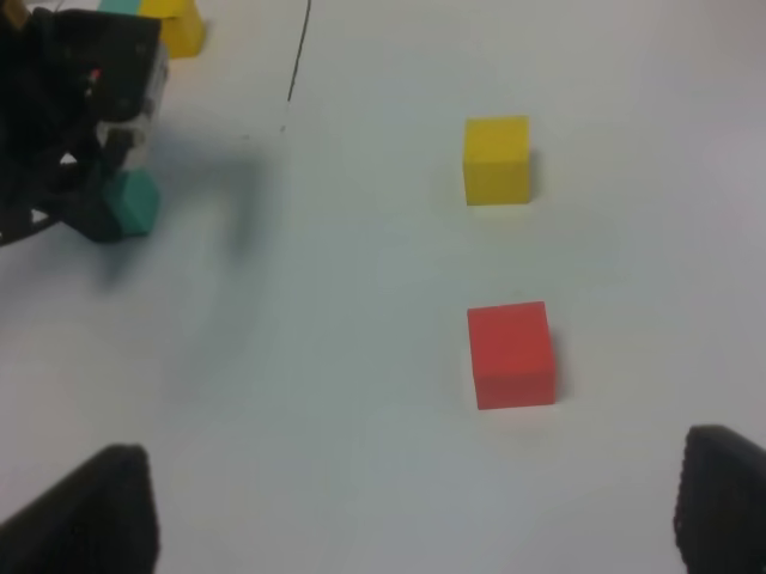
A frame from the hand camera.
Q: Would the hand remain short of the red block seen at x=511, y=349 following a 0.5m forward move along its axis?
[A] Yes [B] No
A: B
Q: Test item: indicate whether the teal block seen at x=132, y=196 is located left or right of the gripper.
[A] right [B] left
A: B
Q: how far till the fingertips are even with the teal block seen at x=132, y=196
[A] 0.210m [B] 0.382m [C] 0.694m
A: B
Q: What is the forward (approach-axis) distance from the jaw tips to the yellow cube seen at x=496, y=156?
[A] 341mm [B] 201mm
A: A
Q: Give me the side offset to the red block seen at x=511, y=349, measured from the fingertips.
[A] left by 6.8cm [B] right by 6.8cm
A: B
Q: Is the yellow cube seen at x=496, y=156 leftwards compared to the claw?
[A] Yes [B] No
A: B
